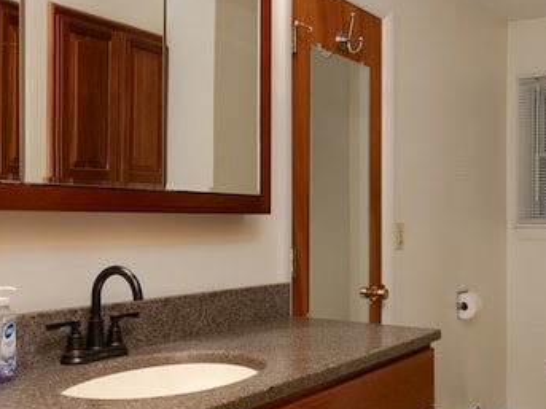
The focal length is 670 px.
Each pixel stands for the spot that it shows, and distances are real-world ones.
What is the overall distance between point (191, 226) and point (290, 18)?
75cm

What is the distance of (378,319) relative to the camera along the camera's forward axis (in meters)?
2.53

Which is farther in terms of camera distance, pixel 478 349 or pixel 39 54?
pixel 478 349

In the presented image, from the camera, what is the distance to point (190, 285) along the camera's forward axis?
1.83m

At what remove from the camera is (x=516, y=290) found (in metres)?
3.71

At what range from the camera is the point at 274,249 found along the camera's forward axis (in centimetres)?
209

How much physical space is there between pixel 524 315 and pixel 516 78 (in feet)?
4.51

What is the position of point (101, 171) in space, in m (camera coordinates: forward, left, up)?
(1.57, 0.38, 0.07)

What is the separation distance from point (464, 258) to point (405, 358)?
5.69 ft

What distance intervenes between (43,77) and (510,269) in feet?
9.78

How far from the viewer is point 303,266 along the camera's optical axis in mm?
2197

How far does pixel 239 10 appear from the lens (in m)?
1.92

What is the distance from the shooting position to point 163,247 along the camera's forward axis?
1771 mm

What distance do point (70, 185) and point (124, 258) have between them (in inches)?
10.1

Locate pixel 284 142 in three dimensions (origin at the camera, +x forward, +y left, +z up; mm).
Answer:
(2098, -38, 192)

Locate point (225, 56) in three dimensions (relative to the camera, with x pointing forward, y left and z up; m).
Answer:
(1.88, 0.13, 0.40)

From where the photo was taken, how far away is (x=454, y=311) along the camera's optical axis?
3083mm

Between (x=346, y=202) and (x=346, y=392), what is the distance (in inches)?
44.0

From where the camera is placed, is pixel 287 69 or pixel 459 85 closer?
pixel 287 69

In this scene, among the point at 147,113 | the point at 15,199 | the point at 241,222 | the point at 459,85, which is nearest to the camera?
the point at 15,199

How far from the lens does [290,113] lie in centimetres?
213

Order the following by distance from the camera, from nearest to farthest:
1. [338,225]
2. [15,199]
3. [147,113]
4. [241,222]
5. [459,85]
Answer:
[15,199], [147,113], [241,222], [338,225], [459,85]
